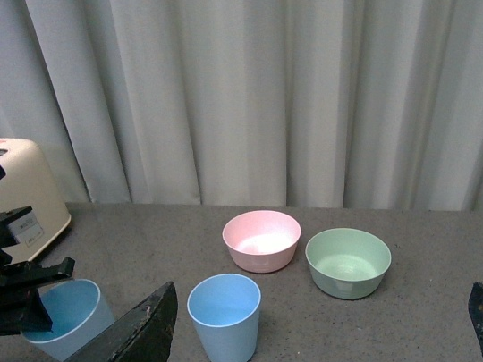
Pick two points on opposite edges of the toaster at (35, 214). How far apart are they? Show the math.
Actual size ≈ 17.7 cm
Edges: (35, 143), (35, 256)
Apparent size = 256 - 143 = 113 px
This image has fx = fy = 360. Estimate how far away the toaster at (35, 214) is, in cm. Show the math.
Distance from the camera = focal length * actual size / apparent size = 360 * 17.7 / 113 = 56.4 cm
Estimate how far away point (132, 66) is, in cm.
54.7
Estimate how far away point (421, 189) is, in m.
0.728
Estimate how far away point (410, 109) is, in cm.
60.9
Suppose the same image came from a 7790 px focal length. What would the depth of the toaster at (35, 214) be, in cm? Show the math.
Distance from the camera = focal length * actual size / apparent size = 7790 * 17.7 / 113 = 1220.2 cm
